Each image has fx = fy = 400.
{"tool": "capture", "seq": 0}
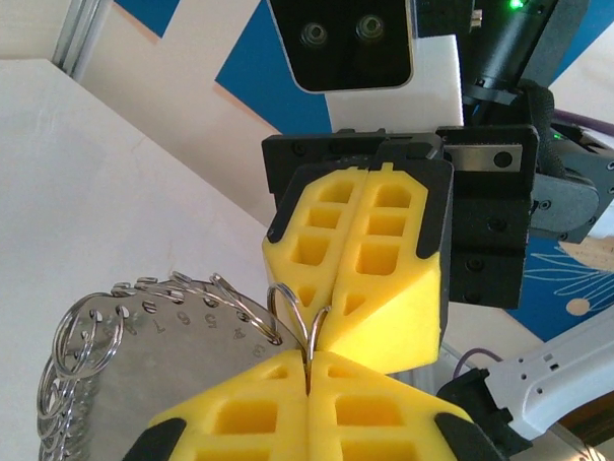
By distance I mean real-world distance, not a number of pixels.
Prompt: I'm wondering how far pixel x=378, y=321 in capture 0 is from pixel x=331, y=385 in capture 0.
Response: 2.6 cm.

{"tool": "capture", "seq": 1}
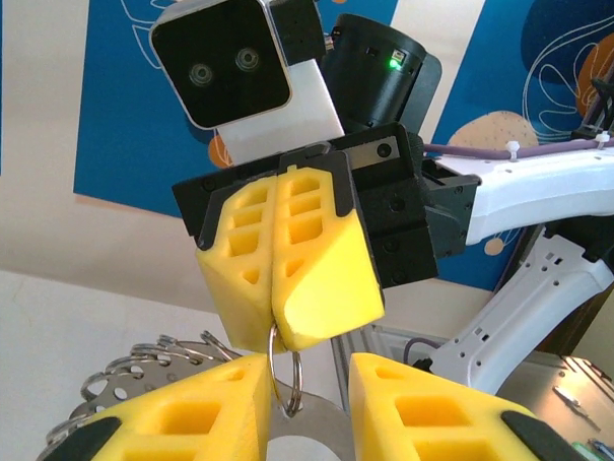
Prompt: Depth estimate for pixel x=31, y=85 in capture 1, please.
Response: 57.5 cm.

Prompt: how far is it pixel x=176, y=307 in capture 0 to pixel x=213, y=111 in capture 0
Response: 63.4 cm.

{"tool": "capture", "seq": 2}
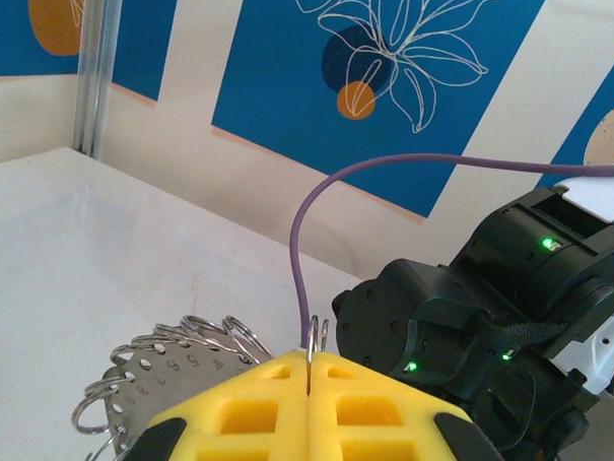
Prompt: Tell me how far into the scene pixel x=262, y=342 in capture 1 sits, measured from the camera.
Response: 10.1 cm.

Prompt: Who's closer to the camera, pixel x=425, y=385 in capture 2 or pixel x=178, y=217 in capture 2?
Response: Pixel x=425, y=385 in capture 2.

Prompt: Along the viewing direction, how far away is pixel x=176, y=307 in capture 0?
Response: 10.5 cm.

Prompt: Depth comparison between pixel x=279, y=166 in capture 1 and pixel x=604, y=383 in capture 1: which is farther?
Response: Pixel x=604, y=383 in capture 1.

